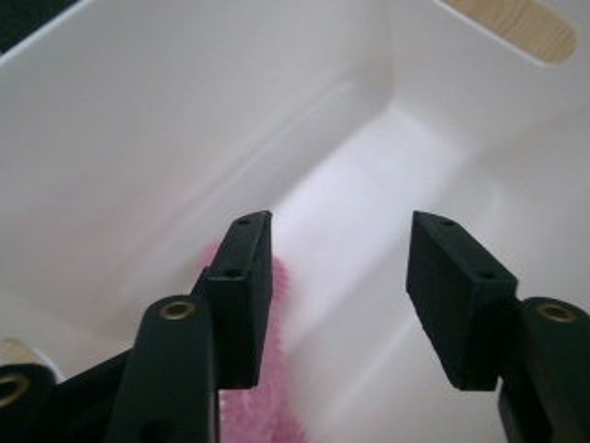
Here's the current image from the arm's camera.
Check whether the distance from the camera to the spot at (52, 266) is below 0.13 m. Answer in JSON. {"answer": false}
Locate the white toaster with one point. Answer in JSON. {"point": null}
